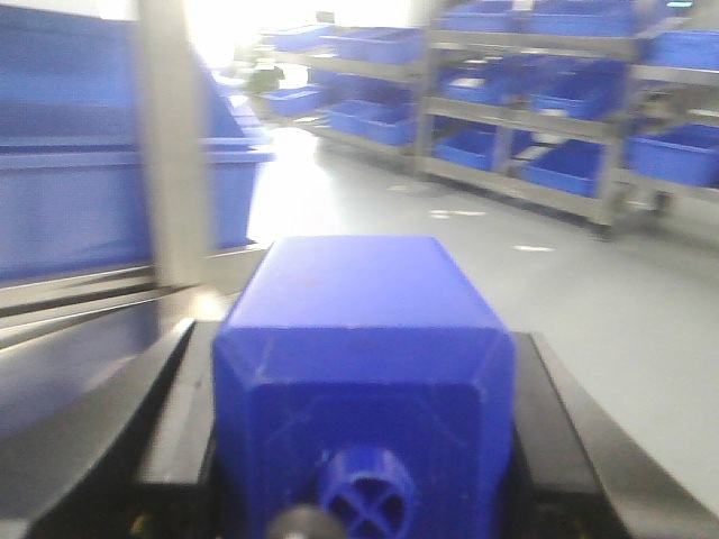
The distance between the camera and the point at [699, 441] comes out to 170.1 centimeters.
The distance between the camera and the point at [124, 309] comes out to 67.3 centimeters.
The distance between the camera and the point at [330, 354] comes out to 7.7 centimeters.
